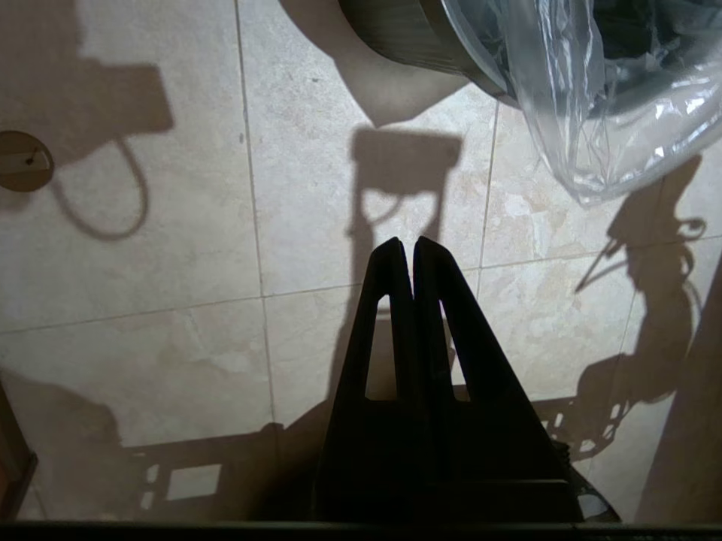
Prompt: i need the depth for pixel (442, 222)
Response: 65.6 cm

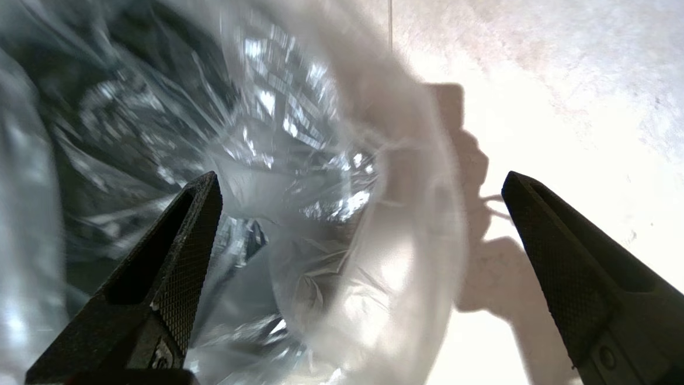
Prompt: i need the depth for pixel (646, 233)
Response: 37.0 cm

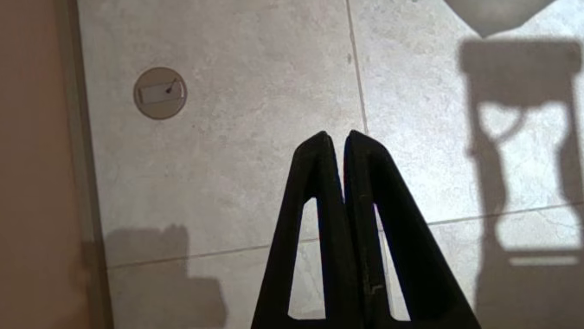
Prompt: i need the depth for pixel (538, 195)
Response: 63.3 cm

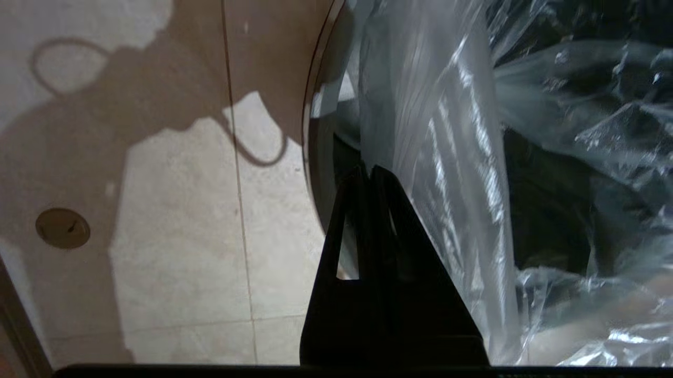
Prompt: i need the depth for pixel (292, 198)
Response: 48.4 cm

